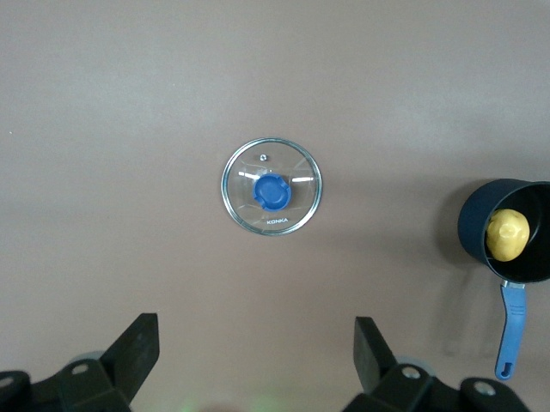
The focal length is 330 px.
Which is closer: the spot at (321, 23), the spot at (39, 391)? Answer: The spot at (39, 391).
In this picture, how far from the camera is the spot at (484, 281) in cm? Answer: 62.7 centimetres.
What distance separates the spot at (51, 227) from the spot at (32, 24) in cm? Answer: 32.8 centimetres.
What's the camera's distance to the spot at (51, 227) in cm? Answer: 58.5 centimetres.
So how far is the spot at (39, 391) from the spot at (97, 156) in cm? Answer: 53.7 centimetres.
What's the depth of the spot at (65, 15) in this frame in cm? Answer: 51.6 centimetres.
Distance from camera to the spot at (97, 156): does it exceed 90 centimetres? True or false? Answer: False.
